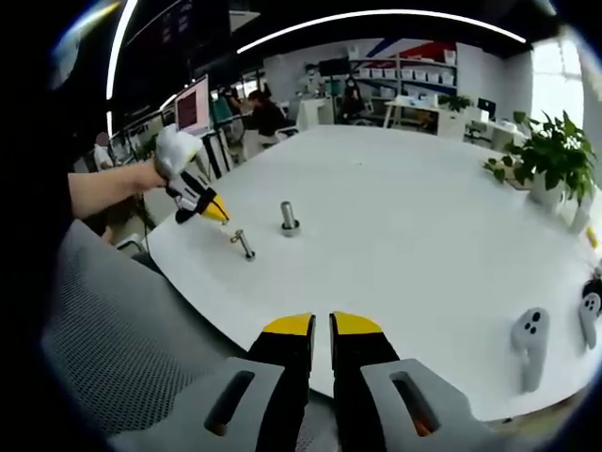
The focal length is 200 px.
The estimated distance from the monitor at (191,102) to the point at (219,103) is 1186 mm.
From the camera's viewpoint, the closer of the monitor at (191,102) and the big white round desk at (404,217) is the big white round desk.
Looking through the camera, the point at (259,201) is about 514 mm away.
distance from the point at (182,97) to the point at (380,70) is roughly 5435 mm
